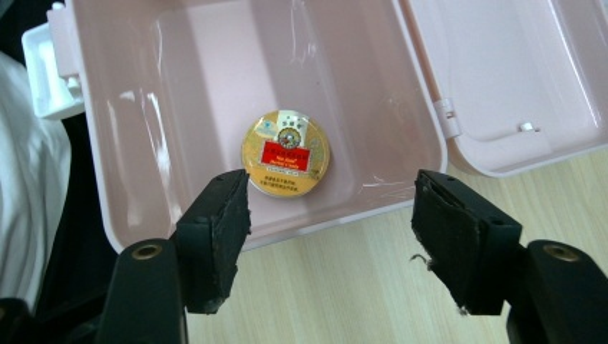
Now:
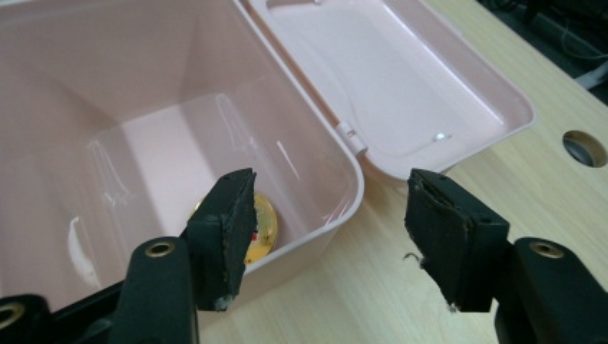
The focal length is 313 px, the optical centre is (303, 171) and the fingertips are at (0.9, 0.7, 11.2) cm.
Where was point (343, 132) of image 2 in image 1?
[442, 110]
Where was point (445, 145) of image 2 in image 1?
[529, 139]
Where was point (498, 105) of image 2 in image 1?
[600, 99]
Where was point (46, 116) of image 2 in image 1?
out of view
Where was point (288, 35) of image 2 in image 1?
out of view
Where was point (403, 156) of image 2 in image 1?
[483, 141]
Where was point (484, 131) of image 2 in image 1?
[575, 131]
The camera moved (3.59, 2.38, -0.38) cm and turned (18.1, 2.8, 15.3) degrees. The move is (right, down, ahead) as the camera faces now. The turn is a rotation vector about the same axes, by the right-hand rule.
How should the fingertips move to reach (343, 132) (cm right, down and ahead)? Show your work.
Match in image 1: (442, 110)
Lens distortion: small
Corrected for the turn = (442, 110) rotated by (-18.1, -2.8, -15.3) degrees = (414, 178)
Shift in x = 414 − 343 = 71 px
Pixels from centre = 414 − 303 = 111 px
Depth = (focal length × move right − pixels from centre × move ahead) ÷ shift = (313 × 3.59 − 111 × (-0.38)) ÷ 71 = (1123.67 − (-42.18)) ÷ 71 = 1165.85 ÷ 71 = 16.4 cm
Right of the camera = (x − centre x) × depth ÷ focal length = (343 − 303) × 16.4 ÷ 313 = 2.1 cm
Down from the camera = (y − centre y) × depth ÷ focal length = (132 − 171) × 16.4 ÷ 313 = -2.0 cm
From the fingertips = (right, down, depth) − fingertips = (2.1, -2.0, 16.4) − (0.9, 0.7, 11.2) = (1.2, -2.7, 5.2) cm
Would the fingertips close on that exact spot? no
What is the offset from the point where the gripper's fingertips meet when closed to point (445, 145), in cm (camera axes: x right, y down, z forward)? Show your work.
Match in image 1: (529, 139)
Lens distortion: small
Corrected for the turn = (529, 139) rotated by (-18.1, -2.8, -15.3) degrees = (502, 182)
Shift in x = 502 − 445 = 57 px
Pixels from centre = 502 − 303 = 199 px
Depth = (focal length × move right − pixels from centre × move ahead) ÷ shift = (313 × 3.59 − 199 × (-0.38)) ÷ 57 = (1123.67 − (-75.62)) ÷ 57 = 1199.29 ÷ 57 = 21.0 cm
Right of the camera = (x − centre x) × depth ÷ focal length = (445 − 303) × 21.0 ÷ 313 = 9.5 cm
Down from the camera = (y − centre y) × depth ÷ focal length = (145 − 171) × 21.0 ÷ 313 = -1.7 cm
From the fingertips = (right, down, depth) − fingertips = (9.5, -1.7, 21.0) − (0.9, 0.7, 11.2) = (8.6, -2.4, 9.8) cm
Would the fingertips close on that exact spot? no
